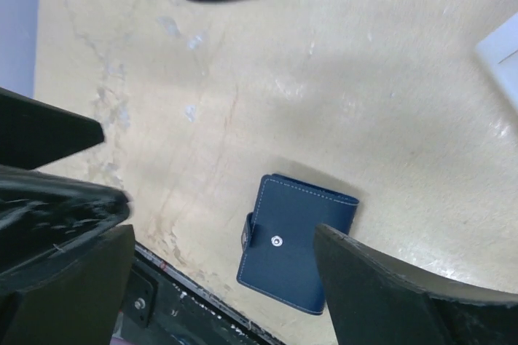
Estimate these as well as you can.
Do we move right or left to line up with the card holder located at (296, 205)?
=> Right
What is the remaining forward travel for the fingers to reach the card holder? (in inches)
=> 2.9 inches
